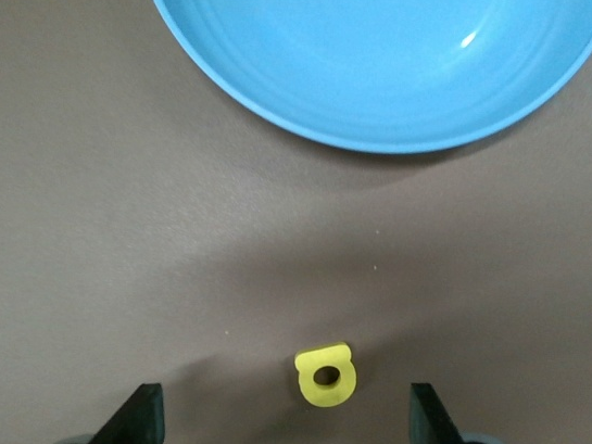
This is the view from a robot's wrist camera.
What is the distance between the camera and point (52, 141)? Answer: about 18.6cm
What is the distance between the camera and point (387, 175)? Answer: about 18.8cm
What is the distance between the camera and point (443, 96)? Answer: about 18.5cm
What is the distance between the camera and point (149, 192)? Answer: about 18.5cm
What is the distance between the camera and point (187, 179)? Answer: about 18.6cm
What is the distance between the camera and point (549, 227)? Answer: about 18.8cm
